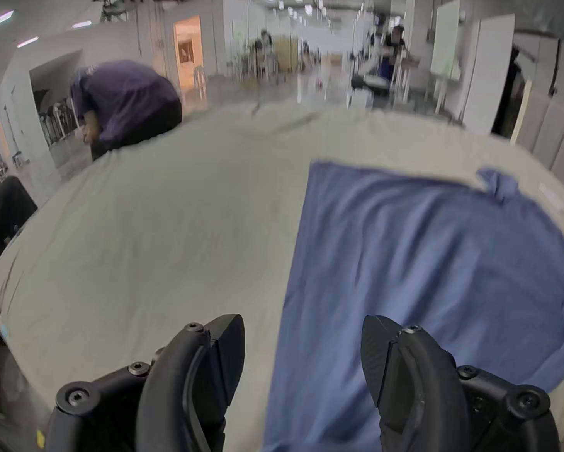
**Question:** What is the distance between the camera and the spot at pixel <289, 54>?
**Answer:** 495.9 cm

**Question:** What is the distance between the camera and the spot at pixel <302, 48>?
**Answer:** 480.8 cm

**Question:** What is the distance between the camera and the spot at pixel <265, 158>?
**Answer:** 47.9 cm

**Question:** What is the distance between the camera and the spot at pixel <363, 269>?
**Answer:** 25.6 cm

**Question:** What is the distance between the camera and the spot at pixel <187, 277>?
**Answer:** 26.0 cm

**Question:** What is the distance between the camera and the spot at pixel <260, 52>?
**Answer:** 457.6 cm

